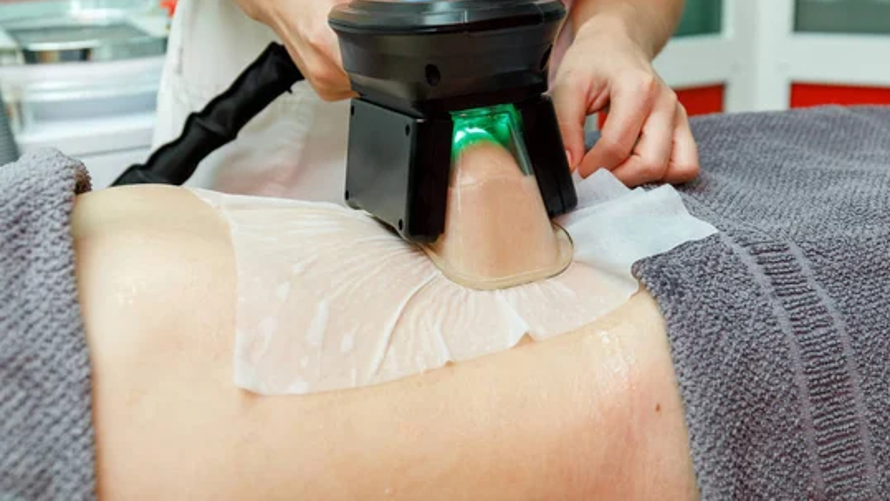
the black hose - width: 0.04 metres.
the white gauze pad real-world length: 0.37 metres.
